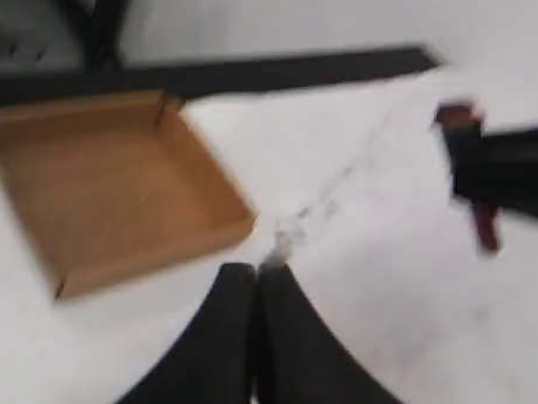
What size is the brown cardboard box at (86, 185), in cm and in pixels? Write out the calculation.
Actual size ≈ 15.7 cm
Edges: (15, 209), (204, 148)
Size in pixels = √((204 - 15)² + (209 - 148)²) = 199 px
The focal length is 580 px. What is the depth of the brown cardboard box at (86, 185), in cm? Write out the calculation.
Distance from the camera = focal length · actual size / size in pixels = 580 · 15.7 / 199 = 45.8 cm
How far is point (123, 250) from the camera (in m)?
0.390
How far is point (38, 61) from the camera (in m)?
1.453
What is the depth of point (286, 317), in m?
0.093
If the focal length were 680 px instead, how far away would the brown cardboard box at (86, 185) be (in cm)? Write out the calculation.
Distance from the camera = focal length · actual size / size in pixels = 680 · 15.7 / 199 = 53.6 cm
